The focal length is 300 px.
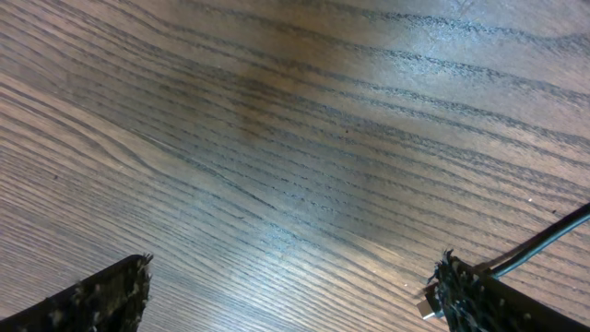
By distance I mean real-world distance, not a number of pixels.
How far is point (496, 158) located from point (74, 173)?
7.73 inches

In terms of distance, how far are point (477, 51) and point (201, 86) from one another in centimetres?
10.8

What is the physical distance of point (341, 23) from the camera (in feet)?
0.362

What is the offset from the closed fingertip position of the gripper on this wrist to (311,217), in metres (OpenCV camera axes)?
(0.008, -0.009, 0.050)

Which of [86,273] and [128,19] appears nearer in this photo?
[128,19]

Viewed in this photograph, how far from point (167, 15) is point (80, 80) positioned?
50 millimetres

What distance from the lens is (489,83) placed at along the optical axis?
4.49 inches

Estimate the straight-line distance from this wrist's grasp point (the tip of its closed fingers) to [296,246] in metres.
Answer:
0.058

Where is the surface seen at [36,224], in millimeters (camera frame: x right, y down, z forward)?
(-143, 32, 163)

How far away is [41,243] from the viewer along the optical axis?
0.169m

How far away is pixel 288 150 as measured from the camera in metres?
0.133

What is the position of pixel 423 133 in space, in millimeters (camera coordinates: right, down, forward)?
(53, -14, 124)

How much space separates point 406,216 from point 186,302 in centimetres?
13.6

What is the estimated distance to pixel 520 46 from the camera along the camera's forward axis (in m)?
0.108

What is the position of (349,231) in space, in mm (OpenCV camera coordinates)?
(26, 31, 146)

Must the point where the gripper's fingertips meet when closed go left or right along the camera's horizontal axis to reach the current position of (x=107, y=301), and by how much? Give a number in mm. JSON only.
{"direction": "left", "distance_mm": 46}

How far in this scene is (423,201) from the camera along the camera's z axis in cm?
13.7

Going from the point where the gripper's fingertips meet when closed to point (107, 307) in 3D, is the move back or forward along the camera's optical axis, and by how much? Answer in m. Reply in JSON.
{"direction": "back", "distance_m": 0.020}

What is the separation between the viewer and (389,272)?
0.508 feet

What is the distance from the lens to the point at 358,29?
11.1 centimetres

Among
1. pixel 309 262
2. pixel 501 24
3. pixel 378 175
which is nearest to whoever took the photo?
pixel 501 24

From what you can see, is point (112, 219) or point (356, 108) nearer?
point (356, 108)

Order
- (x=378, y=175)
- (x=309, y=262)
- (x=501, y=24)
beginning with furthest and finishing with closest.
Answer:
(x=309, y=262)
(x=378, y=175)
(x=501, y=24)

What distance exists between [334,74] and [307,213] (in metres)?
0.065

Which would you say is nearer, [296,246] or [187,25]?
[187,25]

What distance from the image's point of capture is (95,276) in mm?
75
